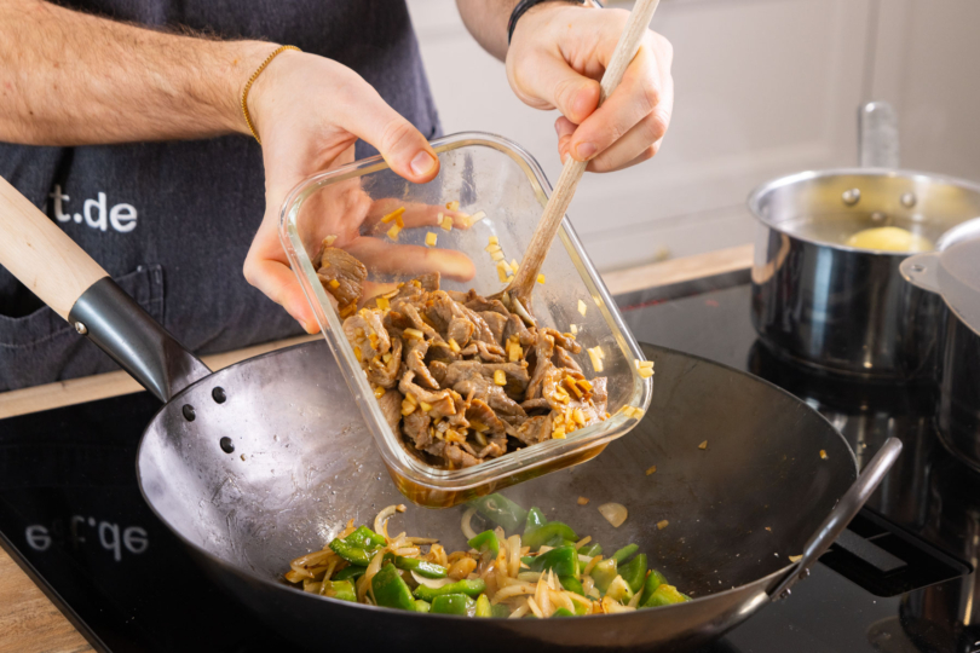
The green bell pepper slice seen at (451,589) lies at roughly 596 mm from the camera.
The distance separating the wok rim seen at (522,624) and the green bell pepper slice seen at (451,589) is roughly 115 mm.
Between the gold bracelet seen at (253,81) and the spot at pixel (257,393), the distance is 164 mm.
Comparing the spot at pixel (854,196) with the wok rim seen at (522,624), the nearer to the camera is the wok rim seen at (522,624).
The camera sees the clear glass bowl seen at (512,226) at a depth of 662 mm.
